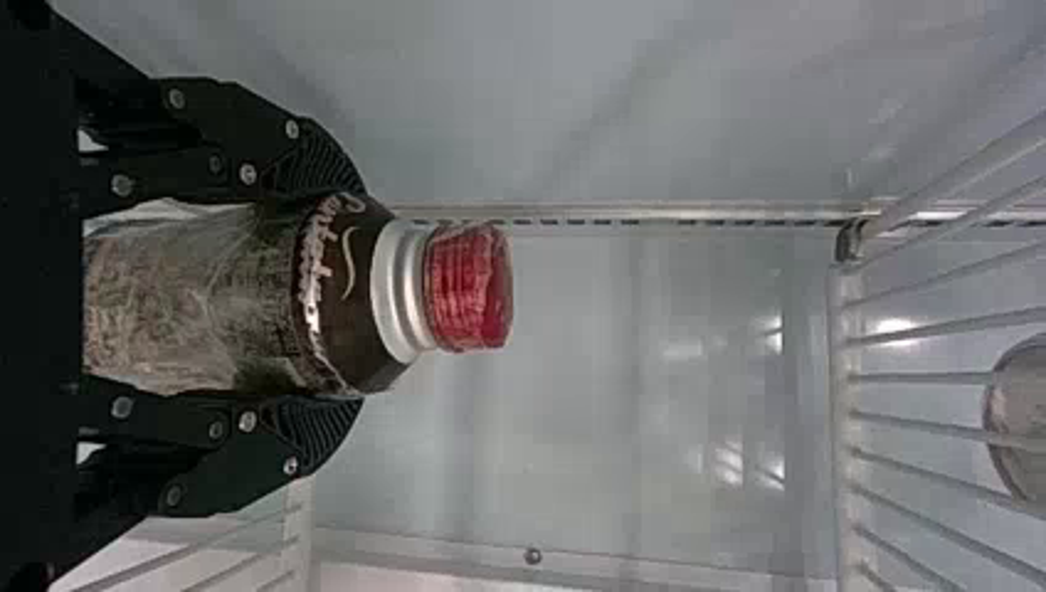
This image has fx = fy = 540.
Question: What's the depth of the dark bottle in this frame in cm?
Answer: From the look of it, the dark bottle is 12.4 cm from the camera.

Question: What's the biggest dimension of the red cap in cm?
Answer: A ruler laid along the red cap would read about 3.1 cm.

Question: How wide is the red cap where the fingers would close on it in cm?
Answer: To grasp the red cap, the gripper must open about 2.1 cm.

